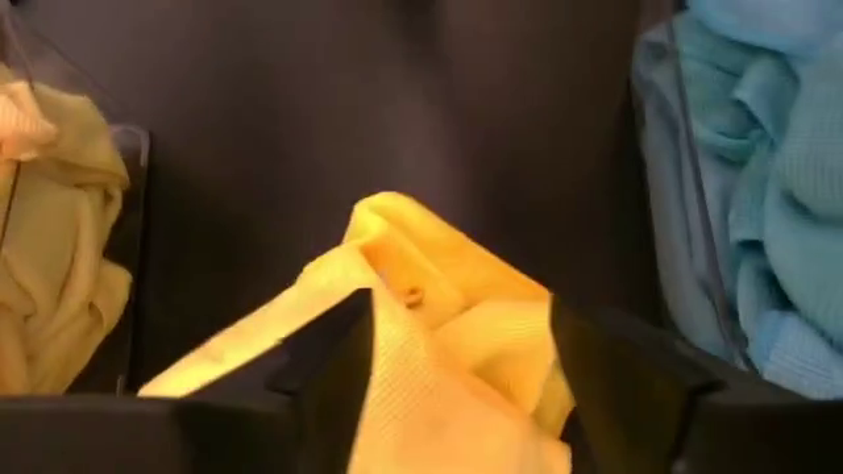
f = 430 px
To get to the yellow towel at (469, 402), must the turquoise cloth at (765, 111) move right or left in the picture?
Left.

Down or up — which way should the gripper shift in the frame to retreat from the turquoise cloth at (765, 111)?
Down.

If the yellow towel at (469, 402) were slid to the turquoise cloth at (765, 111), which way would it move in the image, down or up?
Up.

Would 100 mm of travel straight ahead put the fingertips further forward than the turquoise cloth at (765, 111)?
Yes.

